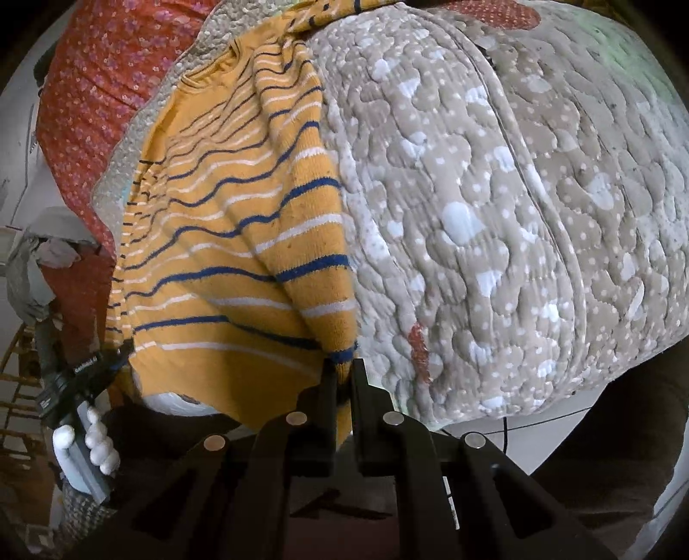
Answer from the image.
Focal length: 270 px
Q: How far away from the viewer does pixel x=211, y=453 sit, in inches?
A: 2.4in.
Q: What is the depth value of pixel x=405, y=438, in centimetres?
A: 6.8cm.
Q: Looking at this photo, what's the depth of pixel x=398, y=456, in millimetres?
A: 65mm.
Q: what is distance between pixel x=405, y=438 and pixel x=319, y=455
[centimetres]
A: 2.5cm.
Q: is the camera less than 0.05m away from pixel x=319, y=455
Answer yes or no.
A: No.
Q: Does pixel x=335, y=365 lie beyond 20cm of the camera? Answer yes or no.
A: No.
